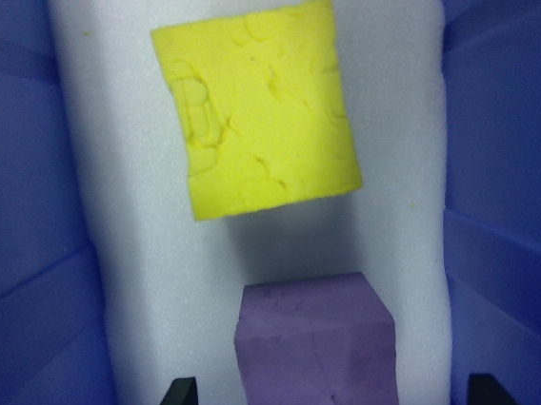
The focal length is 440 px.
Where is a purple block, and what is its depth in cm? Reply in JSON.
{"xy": [316, 365], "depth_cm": 16.1}
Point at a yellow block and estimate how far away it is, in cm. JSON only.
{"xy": [265, 118], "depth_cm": 14.3}
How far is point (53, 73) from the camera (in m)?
0.189
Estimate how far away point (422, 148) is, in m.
0.205
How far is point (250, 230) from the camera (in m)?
0.208
